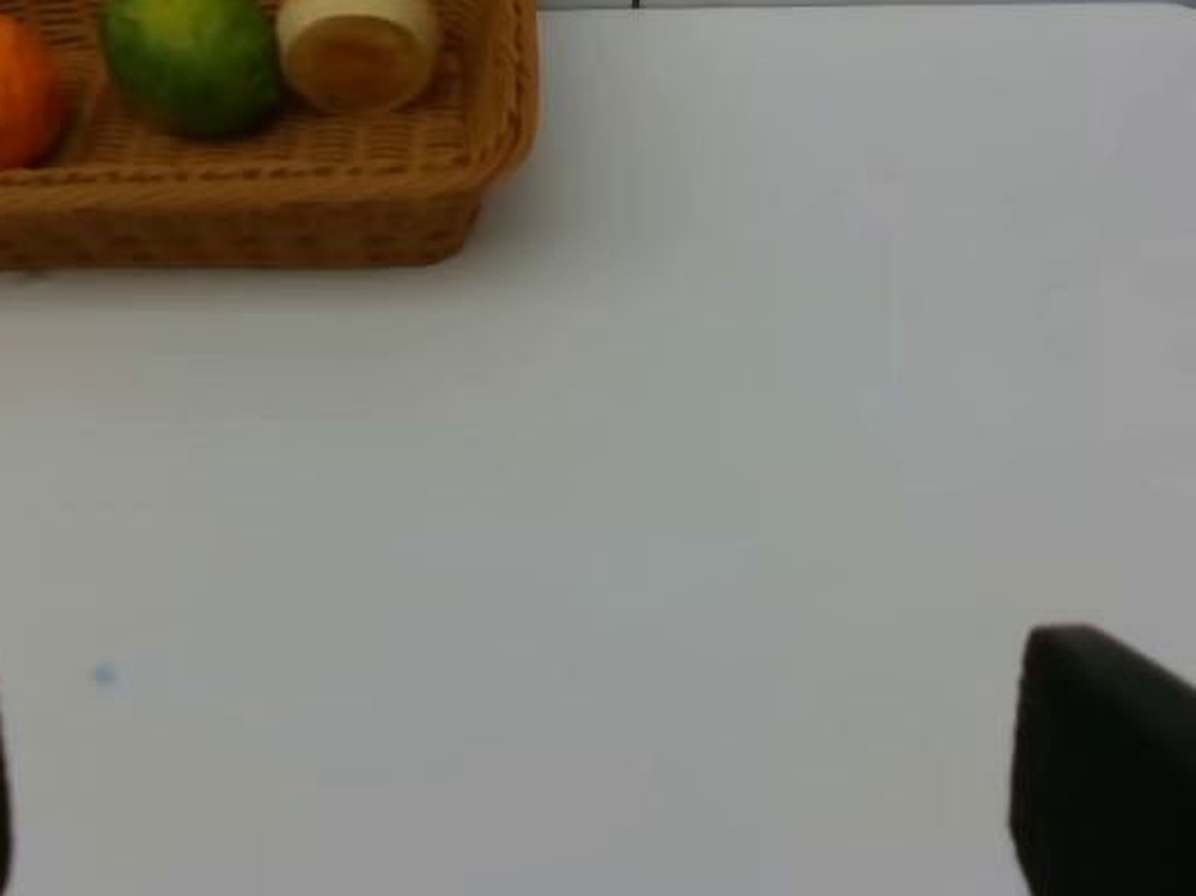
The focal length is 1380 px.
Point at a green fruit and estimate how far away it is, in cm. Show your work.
Location: (191, 51)
Opposite edges: (107, 57), (276, 47)
Span in pixels = sqrt((276 - 107)**2 + (57 - 47)**2) = 169 px
True span ~ 7.0 cm
Depth = focal length * true span / span in pixels = 1380 * 7.0 / 169 = 57.2 cm
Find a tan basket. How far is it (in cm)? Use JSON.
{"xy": [312, 191], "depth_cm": 49.7}
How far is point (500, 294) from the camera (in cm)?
53.7
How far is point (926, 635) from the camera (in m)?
0.42
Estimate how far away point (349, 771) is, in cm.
40.0
